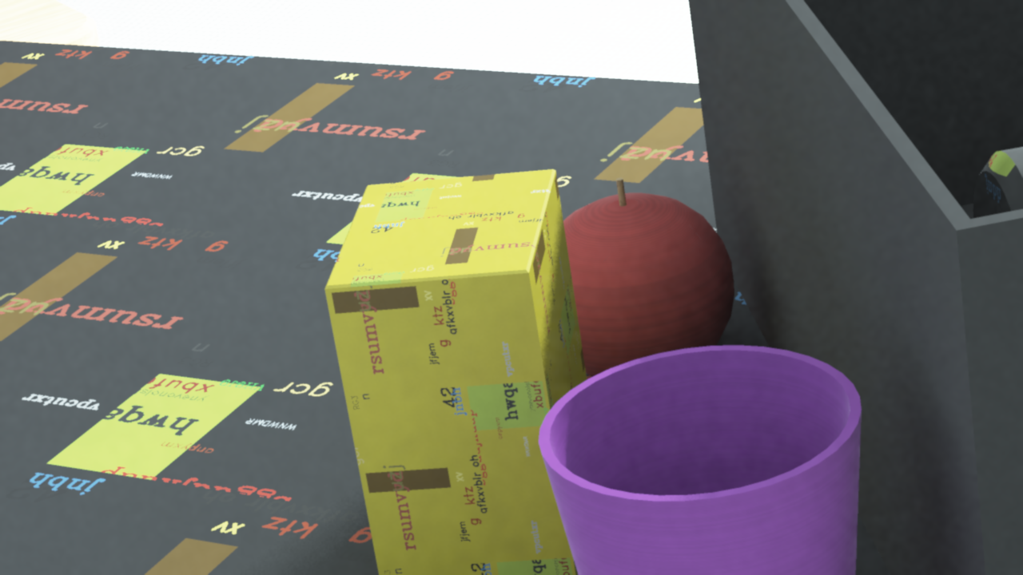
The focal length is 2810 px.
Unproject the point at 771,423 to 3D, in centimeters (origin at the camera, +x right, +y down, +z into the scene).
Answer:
(7.4, 3.9, 80.4)

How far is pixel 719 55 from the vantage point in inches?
40.47

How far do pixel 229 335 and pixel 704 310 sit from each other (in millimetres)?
217

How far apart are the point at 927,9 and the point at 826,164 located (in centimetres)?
24.5

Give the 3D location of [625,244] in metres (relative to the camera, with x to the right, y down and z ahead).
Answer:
(0.040, -0.015, 0.994)

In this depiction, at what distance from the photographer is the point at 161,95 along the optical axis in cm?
138.4

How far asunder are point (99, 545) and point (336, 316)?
0.175 metres

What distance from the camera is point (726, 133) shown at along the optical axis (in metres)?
1.046

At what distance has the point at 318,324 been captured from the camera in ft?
3.663

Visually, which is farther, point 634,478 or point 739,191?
point 739,191

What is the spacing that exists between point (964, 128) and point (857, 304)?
273 mm

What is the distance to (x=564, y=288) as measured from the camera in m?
0.905

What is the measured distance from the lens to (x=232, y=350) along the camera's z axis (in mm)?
1107

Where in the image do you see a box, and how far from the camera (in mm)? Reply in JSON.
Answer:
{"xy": [458, 370], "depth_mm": 855}

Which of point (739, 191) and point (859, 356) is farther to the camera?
point (739, 191)

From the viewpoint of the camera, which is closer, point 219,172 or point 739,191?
point 739,191

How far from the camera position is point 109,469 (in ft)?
3.375

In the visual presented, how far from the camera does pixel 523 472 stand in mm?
867
